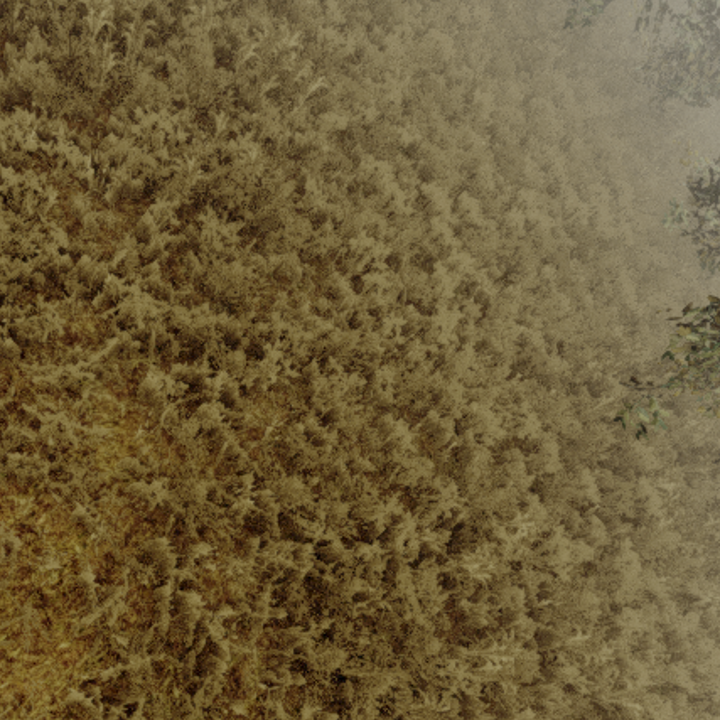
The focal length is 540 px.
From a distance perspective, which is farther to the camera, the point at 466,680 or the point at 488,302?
the point at 488,302

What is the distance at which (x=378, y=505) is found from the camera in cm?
597

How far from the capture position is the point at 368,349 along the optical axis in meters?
6.90

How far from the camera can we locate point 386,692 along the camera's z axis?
197 inches

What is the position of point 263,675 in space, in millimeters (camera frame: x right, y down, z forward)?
(-831, 2738, 4532)

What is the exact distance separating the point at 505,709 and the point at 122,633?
403cm

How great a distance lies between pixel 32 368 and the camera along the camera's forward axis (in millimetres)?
4396

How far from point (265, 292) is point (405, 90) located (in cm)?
565

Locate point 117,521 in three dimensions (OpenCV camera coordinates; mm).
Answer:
(-2109, 1418, 4618)

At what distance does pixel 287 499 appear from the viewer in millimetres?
5181

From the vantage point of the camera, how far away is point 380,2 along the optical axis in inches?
430

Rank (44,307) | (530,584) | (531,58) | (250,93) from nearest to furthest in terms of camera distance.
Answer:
(44,307), (530,584), (250,93), (531,58)

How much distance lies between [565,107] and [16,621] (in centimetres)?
1438

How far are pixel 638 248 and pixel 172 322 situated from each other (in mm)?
10832

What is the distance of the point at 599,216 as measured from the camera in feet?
38.1

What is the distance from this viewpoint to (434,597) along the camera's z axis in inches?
221

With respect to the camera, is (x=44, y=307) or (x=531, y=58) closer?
(x=44, y=307)

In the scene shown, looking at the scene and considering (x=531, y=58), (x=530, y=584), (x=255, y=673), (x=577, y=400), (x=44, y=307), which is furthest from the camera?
(x=531, y=58)

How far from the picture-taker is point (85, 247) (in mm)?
5534

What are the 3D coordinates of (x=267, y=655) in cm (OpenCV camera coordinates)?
(-85, 272, 482)

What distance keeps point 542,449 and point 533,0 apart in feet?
43.1

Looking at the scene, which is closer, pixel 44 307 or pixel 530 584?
pixel 44 307

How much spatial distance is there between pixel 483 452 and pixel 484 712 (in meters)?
2.94
